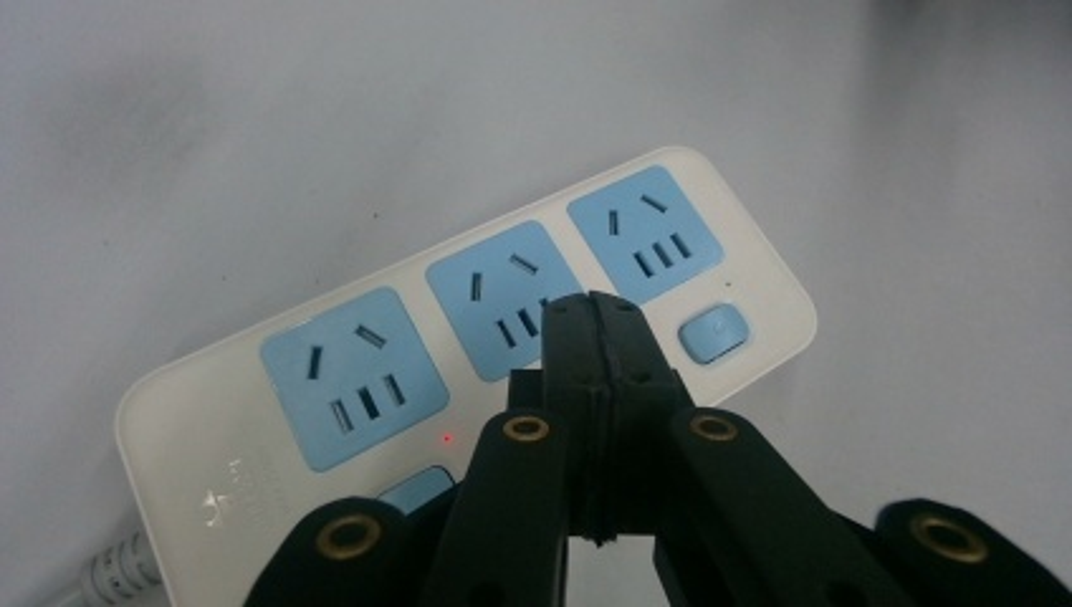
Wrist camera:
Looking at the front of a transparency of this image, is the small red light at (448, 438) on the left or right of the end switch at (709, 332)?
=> Left
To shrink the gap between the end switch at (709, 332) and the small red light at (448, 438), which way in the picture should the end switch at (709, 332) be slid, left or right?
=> Left
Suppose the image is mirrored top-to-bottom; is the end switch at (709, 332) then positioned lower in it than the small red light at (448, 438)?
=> Yes
